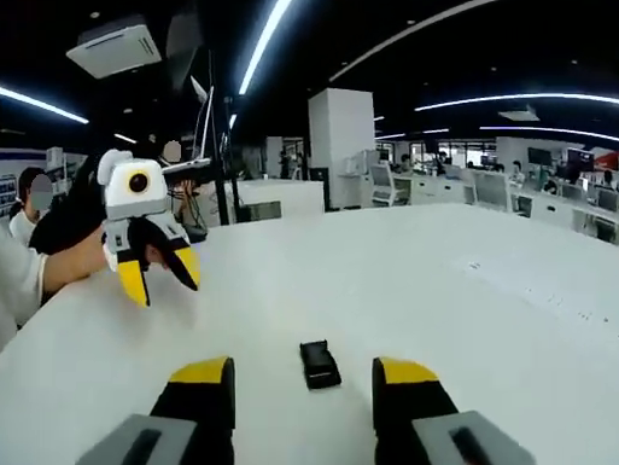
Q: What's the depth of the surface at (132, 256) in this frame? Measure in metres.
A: Roughly 0.206m.
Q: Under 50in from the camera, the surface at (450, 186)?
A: No
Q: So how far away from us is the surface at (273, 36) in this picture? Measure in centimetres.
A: Approximately 258.2cm.
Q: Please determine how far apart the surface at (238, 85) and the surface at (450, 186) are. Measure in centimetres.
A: Estimated: 417.3cm.
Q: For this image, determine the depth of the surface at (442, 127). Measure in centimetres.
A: 492.4cm from the camera.
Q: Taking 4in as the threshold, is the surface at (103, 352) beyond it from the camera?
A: Yes
